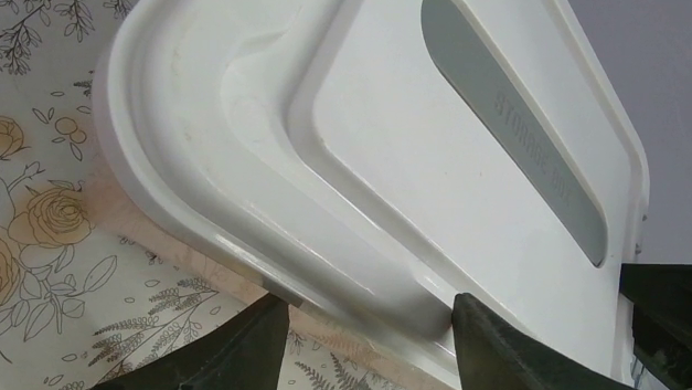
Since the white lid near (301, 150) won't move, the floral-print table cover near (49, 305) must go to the right in the image to meet it.
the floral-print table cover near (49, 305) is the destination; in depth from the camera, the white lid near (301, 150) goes farther
